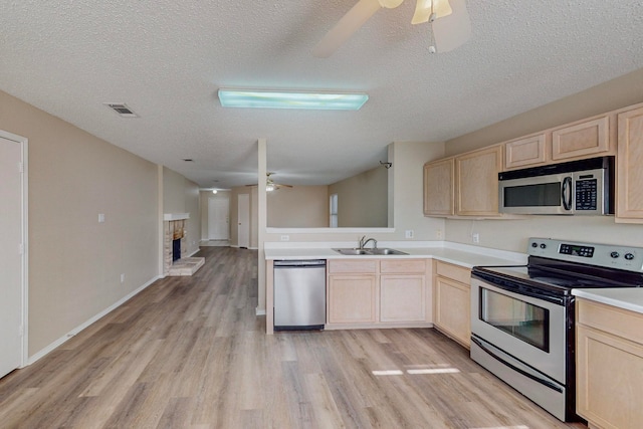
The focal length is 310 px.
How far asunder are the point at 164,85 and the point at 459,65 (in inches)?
84.5

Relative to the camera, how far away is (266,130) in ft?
12.1

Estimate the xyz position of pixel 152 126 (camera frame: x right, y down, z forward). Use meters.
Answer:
(-1.86, -0.97, 3.44)

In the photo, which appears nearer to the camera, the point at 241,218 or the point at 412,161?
the point at 412,161

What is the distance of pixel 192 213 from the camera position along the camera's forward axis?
30.0 ft

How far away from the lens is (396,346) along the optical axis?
317 centimetres

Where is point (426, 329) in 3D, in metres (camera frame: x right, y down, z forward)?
(1.21, 1.32, 3.61)

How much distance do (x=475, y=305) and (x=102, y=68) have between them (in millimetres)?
3426

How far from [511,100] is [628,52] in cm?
84

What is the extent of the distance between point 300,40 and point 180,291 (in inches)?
185

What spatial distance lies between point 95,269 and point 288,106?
325 cm

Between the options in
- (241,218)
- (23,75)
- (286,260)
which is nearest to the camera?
(23,75)

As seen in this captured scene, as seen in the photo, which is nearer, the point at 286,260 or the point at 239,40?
the point at 239,40

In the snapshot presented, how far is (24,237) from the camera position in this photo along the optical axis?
8.92ft

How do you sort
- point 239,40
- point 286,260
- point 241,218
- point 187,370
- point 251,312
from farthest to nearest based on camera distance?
point 241,218
point 251,312
point 286,260
point 187,370
point 239,40

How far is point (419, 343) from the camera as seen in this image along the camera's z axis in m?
3.23

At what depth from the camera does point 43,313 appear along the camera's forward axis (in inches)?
117

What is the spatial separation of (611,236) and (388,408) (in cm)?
202

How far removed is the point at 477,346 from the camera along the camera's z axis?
277cm

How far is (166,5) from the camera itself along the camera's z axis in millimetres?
1495

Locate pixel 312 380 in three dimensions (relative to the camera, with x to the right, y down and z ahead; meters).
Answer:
(-0.07, 1.34, 2.53)

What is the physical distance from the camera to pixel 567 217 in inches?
101

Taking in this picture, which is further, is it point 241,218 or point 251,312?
point 241,218
